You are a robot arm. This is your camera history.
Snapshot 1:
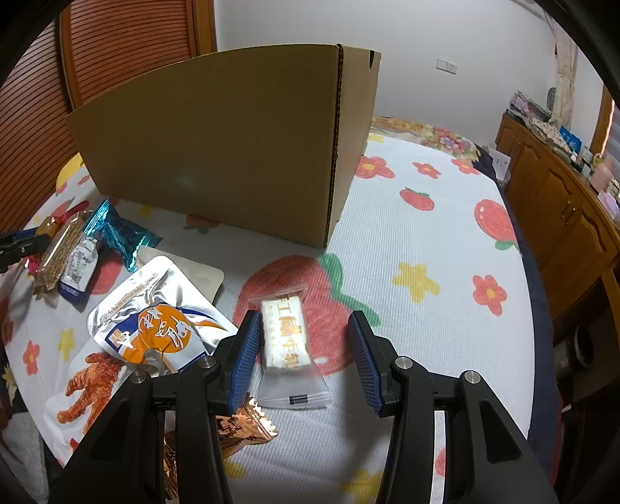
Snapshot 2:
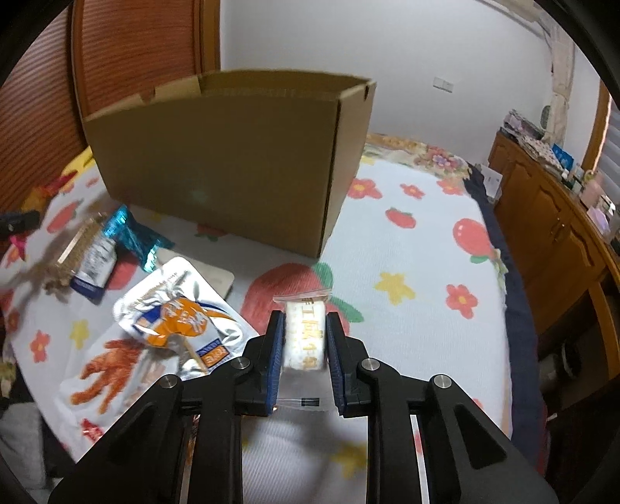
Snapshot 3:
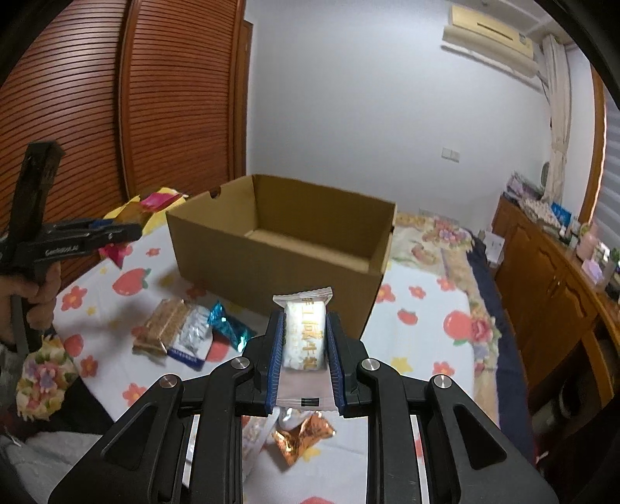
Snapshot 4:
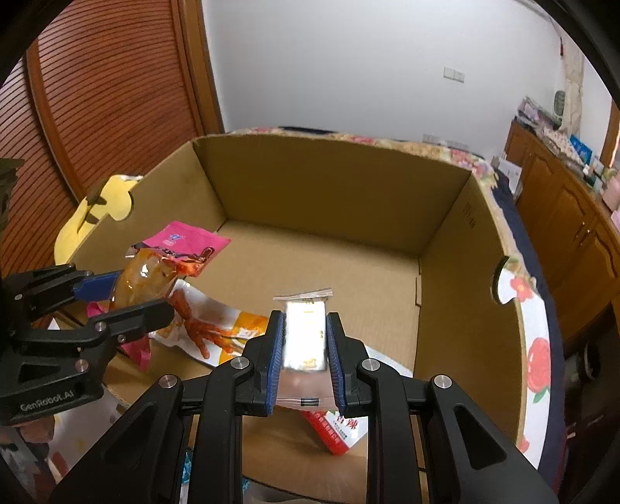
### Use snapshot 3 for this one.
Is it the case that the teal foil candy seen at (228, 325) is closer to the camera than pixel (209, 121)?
Yes.

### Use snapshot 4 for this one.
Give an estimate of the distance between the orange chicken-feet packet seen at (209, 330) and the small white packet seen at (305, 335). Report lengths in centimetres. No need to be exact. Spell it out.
Thirteen centimetres.

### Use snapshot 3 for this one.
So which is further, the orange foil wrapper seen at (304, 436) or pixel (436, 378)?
The orange foil wrapper seen at (304, 436).

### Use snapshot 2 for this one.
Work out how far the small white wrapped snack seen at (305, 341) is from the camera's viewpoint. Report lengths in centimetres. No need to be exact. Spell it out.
Eleven centimetres.

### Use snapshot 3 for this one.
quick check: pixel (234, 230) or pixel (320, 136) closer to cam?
Pixel (234, 230).

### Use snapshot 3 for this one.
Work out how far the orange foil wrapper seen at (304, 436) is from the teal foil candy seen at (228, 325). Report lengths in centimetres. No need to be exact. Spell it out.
Sixteen centimetres.

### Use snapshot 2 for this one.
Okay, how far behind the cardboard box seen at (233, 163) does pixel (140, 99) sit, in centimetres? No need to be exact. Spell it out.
Eight centimetres.

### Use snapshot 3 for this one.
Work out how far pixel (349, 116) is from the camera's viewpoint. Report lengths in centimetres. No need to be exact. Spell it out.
One hundred eighty-one centimetres.

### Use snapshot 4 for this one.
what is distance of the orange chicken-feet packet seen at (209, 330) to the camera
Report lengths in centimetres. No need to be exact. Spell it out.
Twenty centimetres.

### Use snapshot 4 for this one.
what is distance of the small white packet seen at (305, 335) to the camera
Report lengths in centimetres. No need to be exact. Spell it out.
Eleven centimetres.

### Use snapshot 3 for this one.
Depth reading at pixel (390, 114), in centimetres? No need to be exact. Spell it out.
One hundred sixty-eight centimetres.

